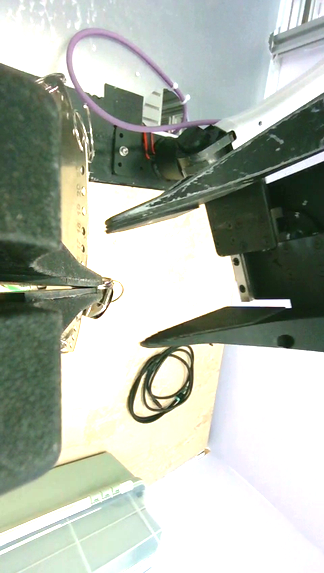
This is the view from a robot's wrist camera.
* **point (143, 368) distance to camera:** 60.3 centimeters
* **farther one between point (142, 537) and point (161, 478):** point (161, 478)
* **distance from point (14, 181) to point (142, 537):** 56.3 centimeters
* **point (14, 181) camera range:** 3.1 centimeters
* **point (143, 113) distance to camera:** 44.5 centimeters
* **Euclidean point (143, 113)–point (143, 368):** 45.9 centimeters
